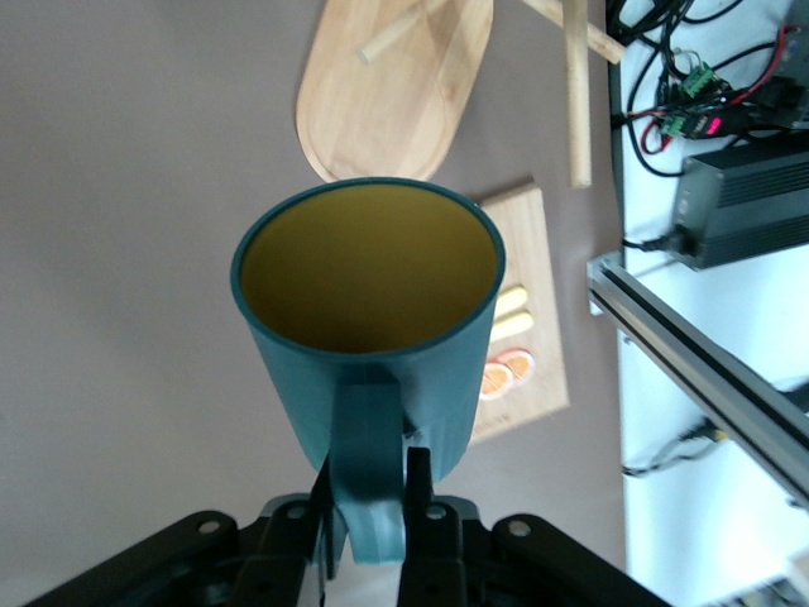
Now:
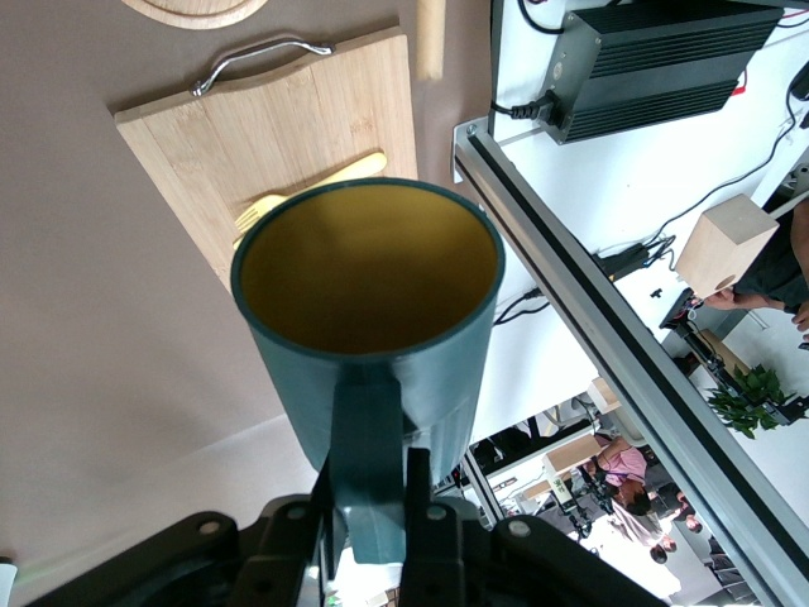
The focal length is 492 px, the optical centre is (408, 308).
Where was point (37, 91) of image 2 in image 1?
hidden
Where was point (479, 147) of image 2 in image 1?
[615, 279]
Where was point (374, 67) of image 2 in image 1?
[515, 216]
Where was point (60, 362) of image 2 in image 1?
[237, 483]
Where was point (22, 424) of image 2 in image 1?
hidden
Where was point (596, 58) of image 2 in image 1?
[720, 190]
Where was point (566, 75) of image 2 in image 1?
[693, 208]
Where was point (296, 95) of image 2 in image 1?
hidden
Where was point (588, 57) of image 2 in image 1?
[712, 190]
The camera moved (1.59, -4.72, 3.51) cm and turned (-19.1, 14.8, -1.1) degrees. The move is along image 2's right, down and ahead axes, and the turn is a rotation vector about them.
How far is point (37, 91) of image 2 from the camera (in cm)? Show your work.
Match in image 1: hidden, so can't triangulate
Depth ≈ 34.1 cm
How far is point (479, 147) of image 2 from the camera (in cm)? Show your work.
Match in image 1: (615, 279)
Lens distortion: small
With the camera's turn undone = (615, 279) rotated by (19.1, -14.8, 1.1) degrees = (488, 115)
Shift in y = 115 - 147 = -32 px
Pixels from centre = 115 - 308 = -193 px
Depth = (focal length × move down - pixels from centre × move ahead) / shift = (492 × (-4.72) - (-193) × 3.51) / (-32) = (-2322.24 - (-677.43)) / (-32) = -1644.81 / (-32) = 51.4 cm
